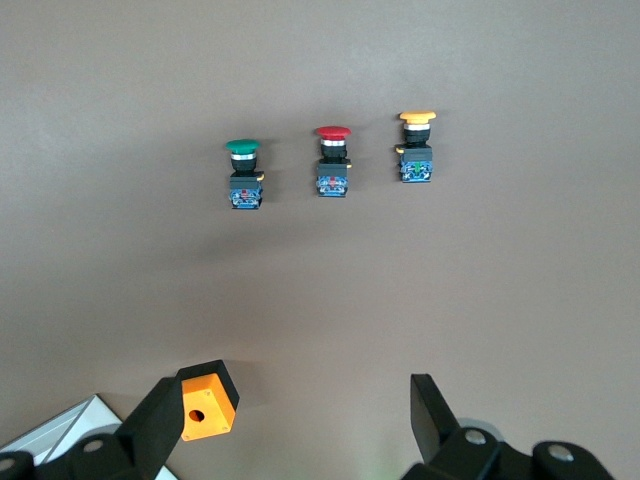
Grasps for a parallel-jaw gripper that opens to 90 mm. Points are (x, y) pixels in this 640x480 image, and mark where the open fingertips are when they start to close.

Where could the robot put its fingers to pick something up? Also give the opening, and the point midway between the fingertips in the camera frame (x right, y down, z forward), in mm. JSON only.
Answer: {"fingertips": [[224, 173], [273, 173]], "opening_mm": 59, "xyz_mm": [-88, -82, 465]}

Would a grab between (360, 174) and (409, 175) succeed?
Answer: No

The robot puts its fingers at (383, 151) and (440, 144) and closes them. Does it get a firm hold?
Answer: Yes

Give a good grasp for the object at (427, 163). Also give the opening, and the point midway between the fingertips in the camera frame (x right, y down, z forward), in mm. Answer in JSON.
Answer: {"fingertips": [[411, 184], [416, 106]], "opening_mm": 90, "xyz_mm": [107, -110, 450]}

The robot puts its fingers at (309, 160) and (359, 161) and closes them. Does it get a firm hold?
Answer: Yes

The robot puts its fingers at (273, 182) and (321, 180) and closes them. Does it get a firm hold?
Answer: No

